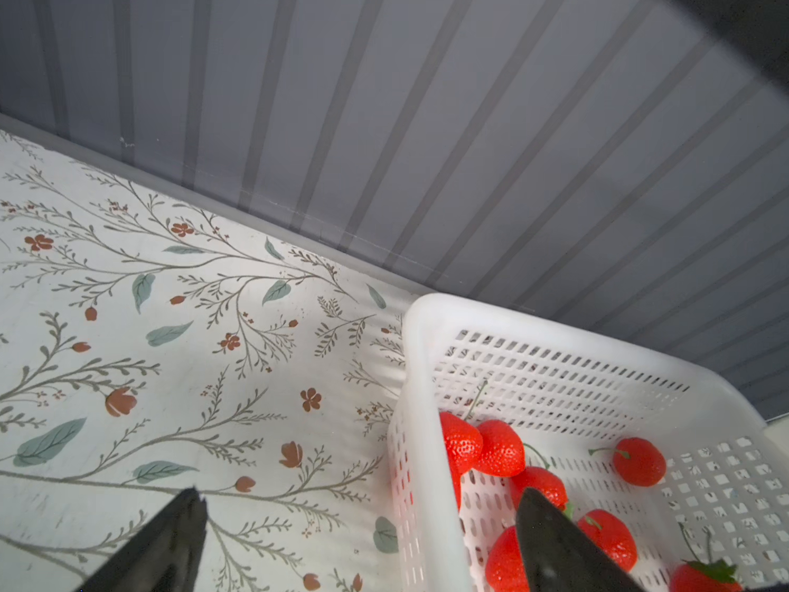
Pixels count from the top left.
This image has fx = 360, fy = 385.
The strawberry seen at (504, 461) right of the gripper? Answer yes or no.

Yes.

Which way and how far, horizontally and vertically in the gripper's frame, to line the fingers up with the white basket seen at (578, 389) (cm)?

Right 17.6 centimetres and down 9.7 centimetres.

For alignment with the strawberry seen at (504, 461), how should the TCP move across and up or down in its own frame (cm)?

Right 10.5 centimetres and down 12.0 centimetres.

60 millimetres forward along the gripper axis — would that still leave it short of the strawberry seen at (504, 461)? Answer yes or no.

Yes.

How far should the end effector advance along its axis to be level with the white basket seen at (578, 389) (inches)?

Approximately 6.4 inches.

